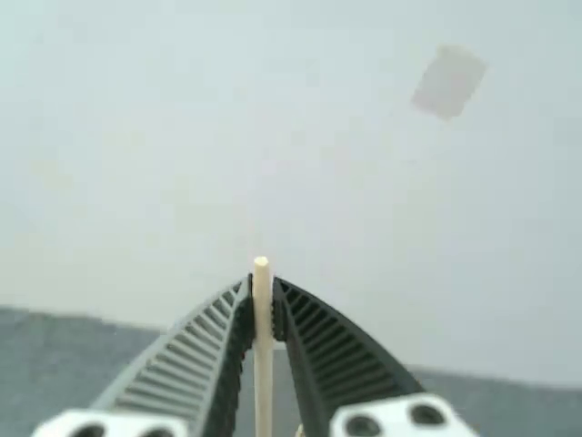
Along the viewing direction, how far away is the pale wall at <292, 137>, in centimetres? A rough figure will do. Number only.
42
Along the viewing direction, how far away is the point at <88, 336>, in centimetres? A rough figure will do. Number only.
47
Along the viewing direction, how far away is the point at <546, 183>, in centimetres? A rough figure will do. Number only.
48
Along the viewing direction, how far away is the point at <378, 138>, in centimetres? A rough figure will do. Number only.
43
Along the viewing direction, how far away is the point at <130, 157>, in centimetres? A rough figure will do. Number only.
41
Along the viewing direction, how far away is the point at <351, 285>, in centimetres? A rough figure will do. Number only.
52
